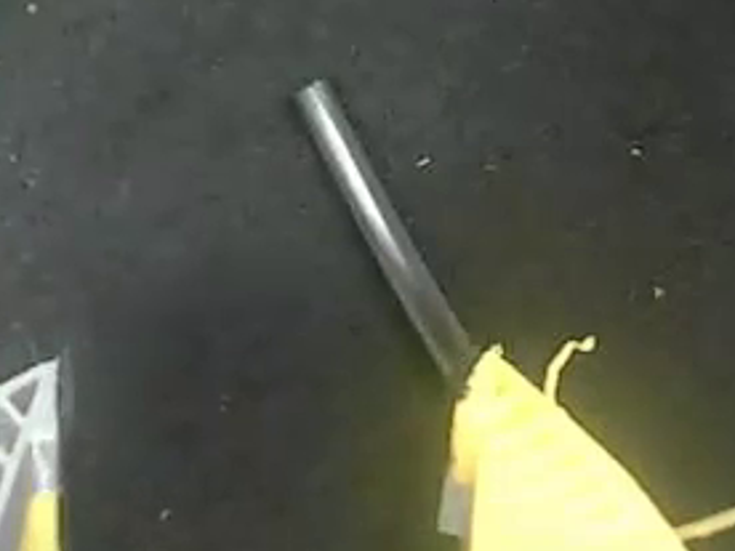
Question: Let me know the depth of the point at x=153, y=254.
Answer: 13.8 centimetres

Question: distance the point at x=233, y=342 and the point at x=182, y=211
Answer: 1.7 centimetres

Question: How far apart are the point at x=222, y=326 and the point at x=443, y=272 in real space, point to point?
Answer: 2.7 centimetres

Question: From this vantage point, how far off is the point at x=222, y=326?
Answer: 14.1 centimetres

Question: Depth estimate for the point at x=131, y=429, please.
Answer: 14.1 centimetres

